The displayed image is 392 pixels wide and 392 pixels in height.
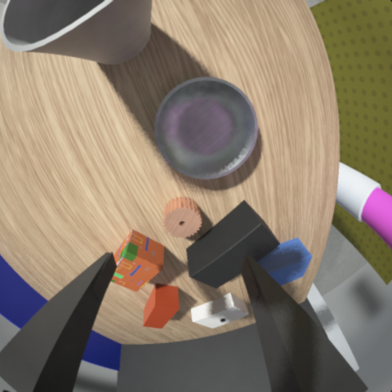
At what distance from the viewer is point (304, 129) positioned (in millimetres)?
162

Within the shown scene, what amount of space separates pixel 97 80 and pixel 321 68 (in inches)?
9.66

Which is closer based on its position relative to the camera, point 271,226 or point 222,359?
point 271,226

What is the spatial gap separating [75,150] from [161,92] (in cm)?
10.4

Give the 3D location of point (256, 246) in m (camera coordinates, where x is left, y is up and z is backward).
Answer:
(-0.064, -0.052, -0.168)

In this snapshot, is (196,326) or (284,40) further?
(196,326)

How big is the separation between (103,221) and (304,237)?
307 mm

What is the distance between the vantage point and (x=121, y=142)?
0.15m

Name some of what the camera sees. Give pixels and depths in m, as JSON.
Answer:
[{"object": "box", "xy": [229, 246], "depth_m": 0.166}, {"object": "block", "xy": [287, 261], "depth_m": 0.211}, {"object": "bowl", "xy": [206, 127], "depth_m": 0.149}, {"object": "gear", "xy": [181, 214], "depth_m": 0.168}]

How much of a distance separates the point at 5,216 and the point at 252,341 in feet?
2.23

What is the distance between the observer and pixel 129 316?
12.39 inches

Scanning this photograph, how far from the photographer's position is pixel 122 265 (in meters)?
0.17

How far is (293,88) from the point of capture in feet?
0.46

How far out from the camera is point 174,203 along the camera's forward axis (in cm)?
17.5

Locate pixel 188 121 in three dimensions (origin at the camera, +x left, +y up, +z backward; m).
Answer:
(0.007, 0.067, -0.145)

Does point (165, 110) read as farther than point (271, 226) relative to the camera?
No

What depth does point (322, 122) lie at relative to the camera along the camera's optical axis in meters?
0.16

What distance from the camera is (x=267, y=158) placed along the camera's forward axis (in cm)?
17.5
